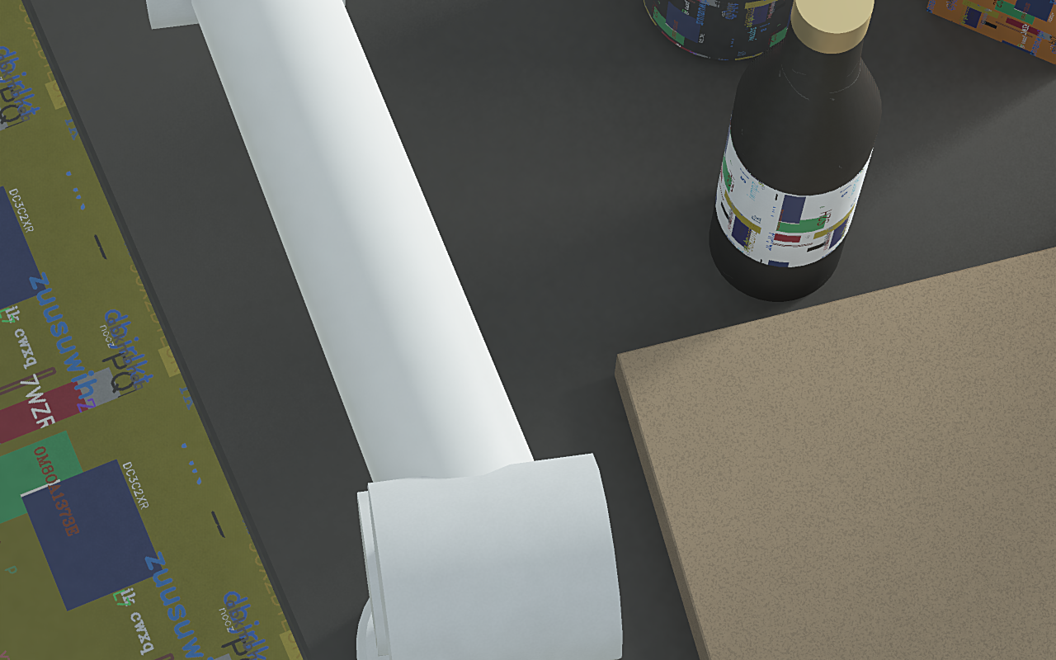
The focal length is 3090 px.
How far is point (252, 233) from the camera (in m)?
1.382
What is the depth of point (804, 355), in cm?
133.8
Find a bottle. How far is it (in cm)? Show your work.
Position in the image: (796, 154)
Edges: (728, 132), (869, 160)
Apparent size = √((869 − 728)² + (160 − 132)²) = 144 px
True size ≈ 5.8 cm
Distance = focal length × true size ÷ apparent size = 3090 × 5.8 ÷ 144 = 124.5 cm
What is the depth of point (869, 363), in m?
1.337
